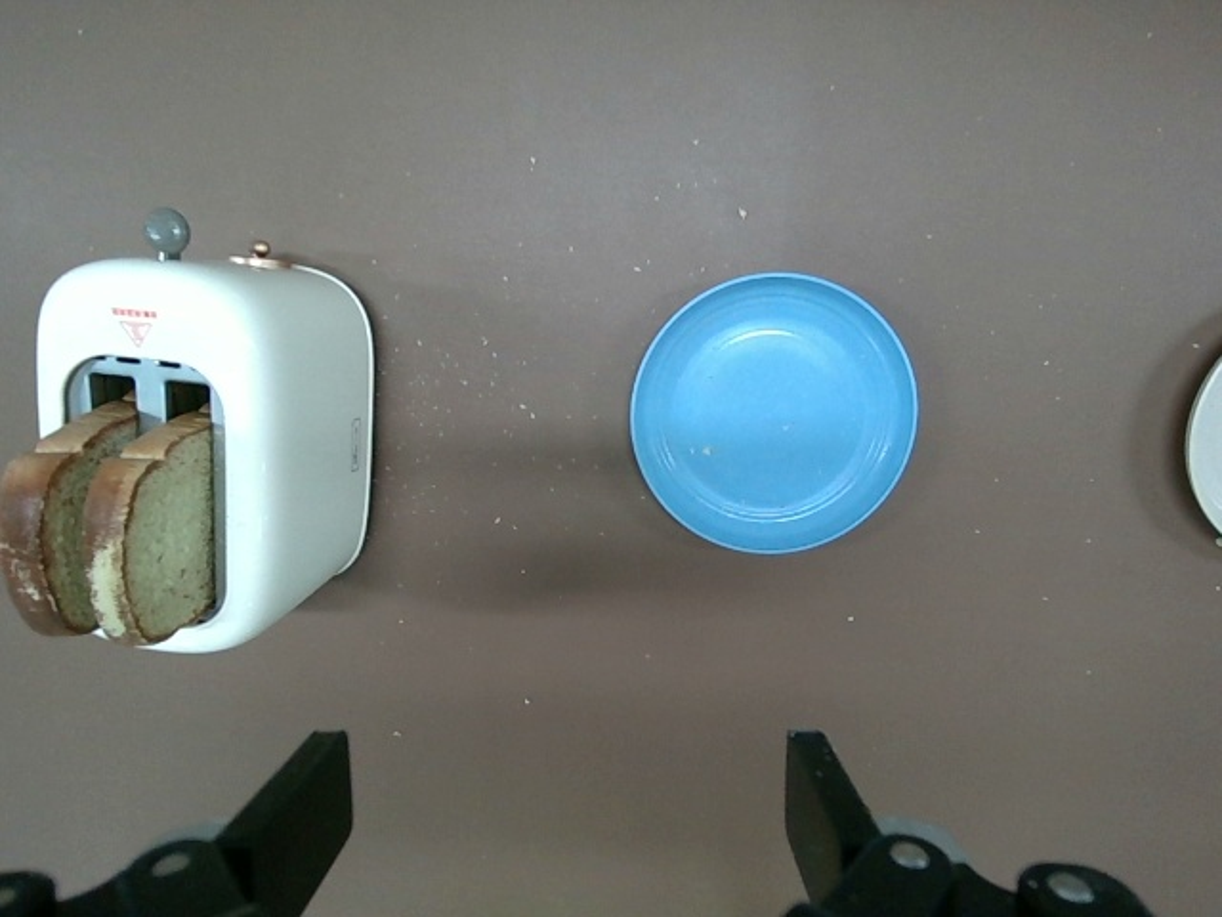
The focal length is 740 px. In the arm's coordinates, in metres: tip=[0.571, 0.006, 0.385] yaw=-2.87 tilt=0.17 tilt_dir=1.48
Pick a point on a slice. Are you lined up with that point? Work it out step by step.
Slice: at (44, 486)
Going straight down, the gripper lands at: (634, 426)
Gap right in the picture ≈ -0.265 m
Gap up in the picture ≈ 0.014 m, ignoring height (the point only appears below the landing spot because of the viewpoint)
Picture right, in the arm's axes = (cos(yaw), sin(yaw)) = (cos(-2.87), sin(-2.87)) = (-0.963, -0.268)
Picture up, in the arm's axes = (-sin(yaw), cos(yaw)) = (0.268, -0.963)
Move = gap right × picture right + gap up × picture up = -0.265 × (-0.963, -0.268) + 0.014 × (0.268, -0.963) = (0.259, 0.058) m
Target = tip + move = (0.571, 0.006) + (0.259, 0.058) = (0.830, 0.064) m
Distance to move = √(0.259² + 0.058²) = 0.265 m
Lined up (within 0.02 m)? 0.265 ≥ 0.02, so no
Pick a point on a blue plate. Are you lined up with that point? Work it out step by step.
Blue plate: at (774, 396)
Going straight down, the gripper lands at: (634, 426)
Gap right in the picture ≈ 0.100 m
Gap up in the picture ≈ 0.017 m
Picture right, in the arm's axes = (cos(yaw), sin(yaw)) = (cos(-2.87), sin(-2.87)) = (-0.963, -0.268)
Picture up, in the arm's axes = (-sin(yaw), cos(yaw)) = (0.268, -0.963)
Move = gap right × picture right + gap up × picture up = 0.100 × (-0.963, -0.268) + 0.017 × (0.268, -0.963) = (-0.092, -0.043) m
Target = tip + move = (0.571, 0.006) + (-0.092, -0.043) = (0.479, -0.037) m
Distance to move = √((-0.092)² + (-0.043)²) = 0.102 m
Lined up (within 0.02 m)? 0.102 ≥ 0.02, so no
